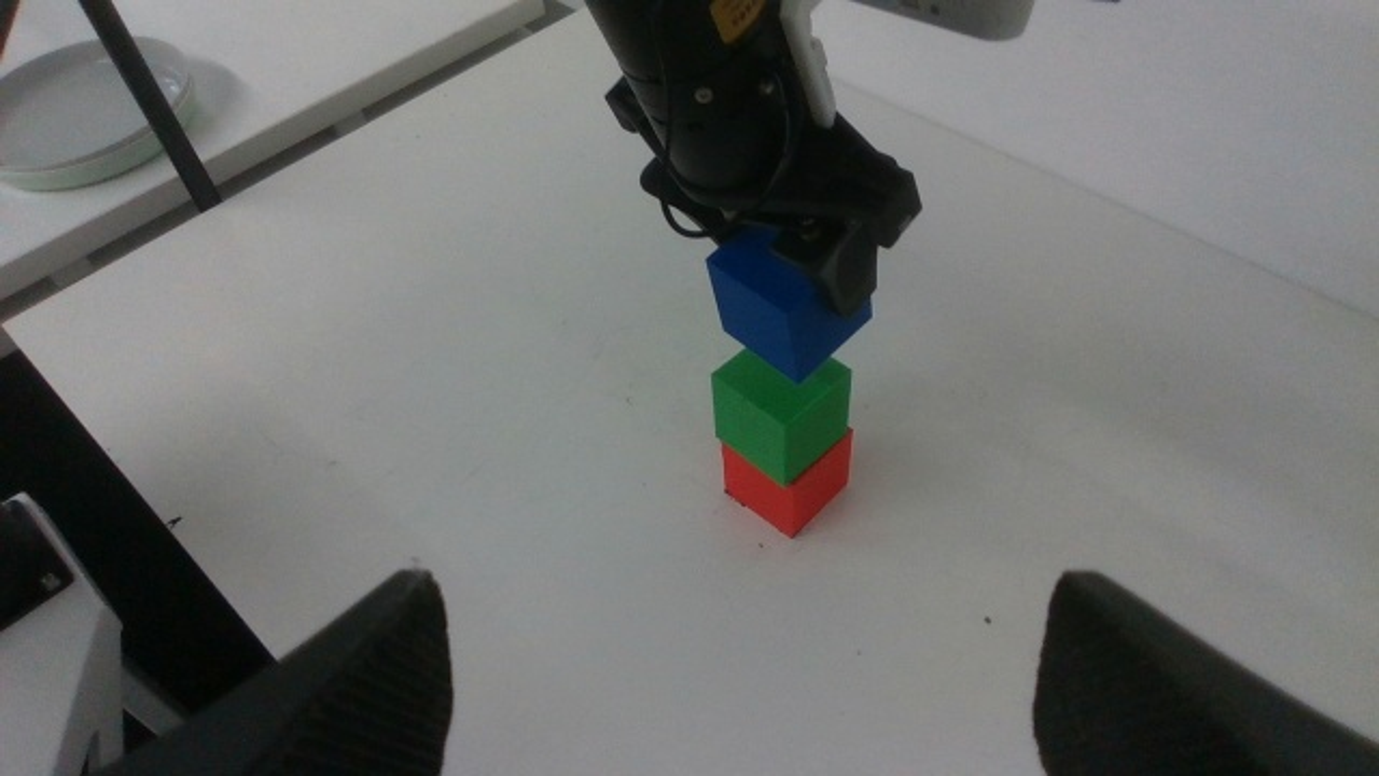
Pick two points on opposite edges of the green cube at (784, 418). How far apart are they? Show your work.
True size ~ 6.8 cm
Endpoints: (715, 412), (848, 425)
Size in pixels = sqrt((848 - 715)**2 + (425 - 412)**2) = 134 px
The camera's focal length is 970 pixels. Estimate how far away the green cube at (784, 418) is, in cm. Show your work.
Distance = focal length * true size / size in pixels = 970 * 6.8 / 134 = 49.2 cm
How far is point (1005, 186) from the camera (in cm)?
73.0
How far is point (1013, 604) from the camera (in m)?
0.500
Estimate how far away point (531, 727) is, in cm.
46.7
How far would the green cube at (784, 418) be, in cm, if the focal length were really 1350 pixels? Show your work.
Distance = focal length * true size / size in pixels = 1350 * 6.8 / 134 = 68.5 cm
